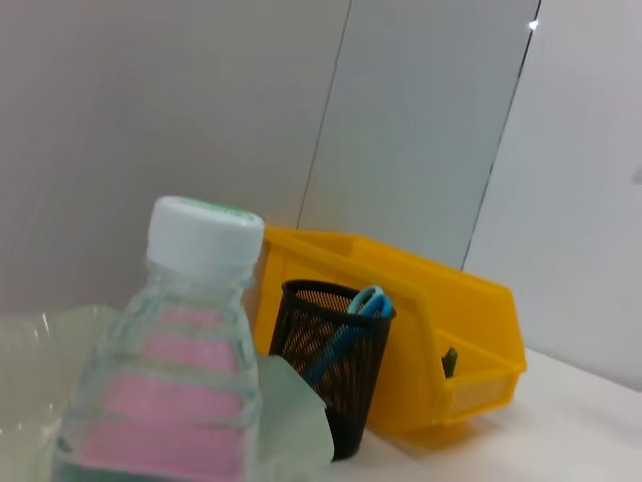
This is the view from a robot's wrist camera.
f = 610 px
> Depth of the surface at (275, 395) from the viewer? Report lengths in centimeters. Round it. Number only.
39
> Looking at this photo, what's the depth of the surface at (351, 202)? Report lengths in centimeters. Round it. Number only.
66
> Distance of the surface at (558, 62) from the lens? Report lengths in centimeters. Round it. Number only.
85
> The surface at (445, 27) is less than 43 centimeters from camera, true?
No
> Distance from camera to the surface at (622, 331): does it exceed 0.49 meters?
Yes
